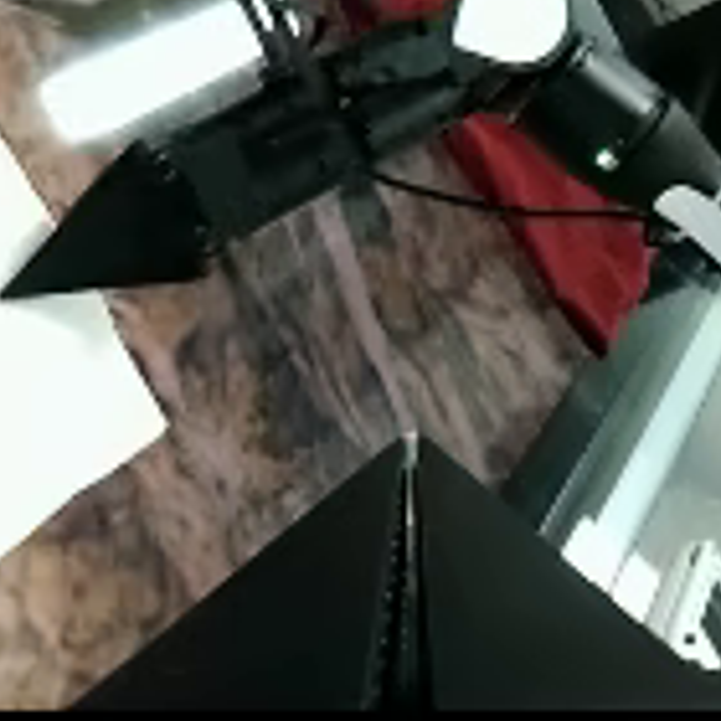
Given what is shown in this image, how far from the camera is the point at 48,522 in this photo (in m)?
0.520

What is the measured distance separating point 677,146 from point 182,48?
0.280m

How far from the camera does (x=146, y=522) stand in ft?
1.843

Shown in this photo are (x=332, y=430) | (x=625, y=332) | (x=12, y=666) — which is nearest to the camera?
(x=12, y=666)

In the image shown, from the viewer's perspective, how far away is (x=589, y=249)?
954 millimetres

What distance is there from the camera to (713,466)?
1.061m

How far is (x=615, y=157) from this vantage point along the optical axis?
0.550 metres

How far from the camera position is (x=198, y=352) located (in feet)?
2.027

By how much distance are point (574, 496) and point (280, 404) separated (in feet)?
0.984

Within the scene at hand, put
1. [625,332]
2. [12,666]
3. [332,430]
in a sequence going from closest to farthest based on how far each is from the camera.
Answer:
[12,666], [332,430], [625,332]

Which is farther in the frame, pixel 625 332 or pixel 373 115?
pixel 625 332

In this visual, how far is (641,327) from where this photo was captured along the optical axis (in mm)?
1039

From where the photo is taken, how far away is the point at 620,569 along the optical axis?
88.5 centimetres

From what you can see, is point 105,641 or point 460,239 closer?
point 105,641

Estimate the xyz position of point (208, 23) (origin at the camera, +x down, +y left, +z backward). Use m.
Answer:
(-0.191, 0.086, -0.694)

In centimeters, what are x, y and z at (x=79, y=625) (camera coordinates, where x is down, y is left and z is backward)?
(10.9, 11.5, -51.9)

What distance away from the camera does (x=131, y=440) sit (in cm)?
56.6

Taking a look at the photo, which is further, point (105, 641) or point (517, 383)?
point (517, 383)

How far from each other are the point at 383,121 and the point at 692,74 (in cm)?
128.6

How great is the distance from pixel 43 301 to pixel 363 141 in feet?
0.516

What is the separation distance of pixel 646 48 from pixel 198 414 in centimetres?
128.1

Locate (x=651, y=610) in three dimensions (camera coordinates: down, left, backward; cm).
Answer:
(18.2, -21.2, -90.5)

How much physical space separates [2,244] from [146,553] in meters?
0.150
